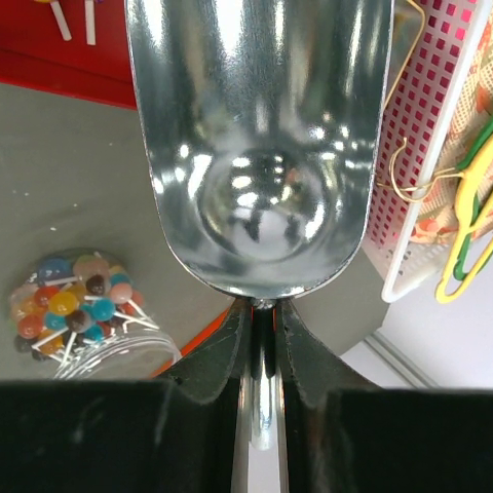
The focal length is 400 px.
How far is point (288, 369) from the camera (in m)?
0.081
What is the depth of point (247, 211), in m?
0.108
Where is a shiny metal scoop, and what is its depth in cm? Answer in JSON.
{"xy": [259, 92], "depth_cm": 9.8}
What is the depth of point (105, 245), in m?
0.289
